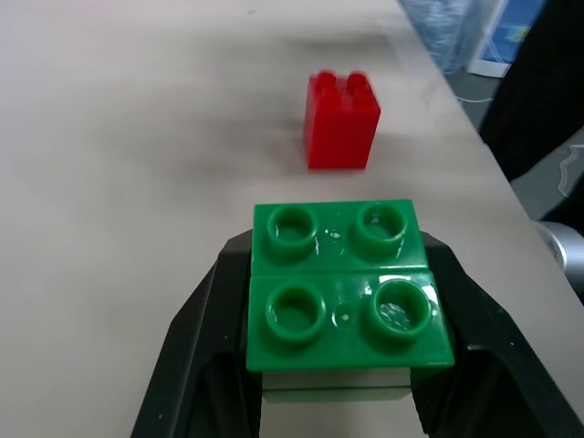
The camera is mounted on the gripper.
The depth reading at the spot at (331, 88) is 0.169 m.
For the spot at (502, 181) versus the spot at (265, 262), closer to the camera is the spot at (265, 262).
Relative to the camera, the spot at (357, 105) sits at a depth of 0.165 m.
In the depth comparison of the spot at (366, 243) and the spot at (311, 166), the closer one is the spot at (366, 243).
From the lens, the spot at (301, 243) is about 0.067 m away.
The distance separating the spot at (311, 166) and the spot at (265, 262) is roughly 0.122 m.
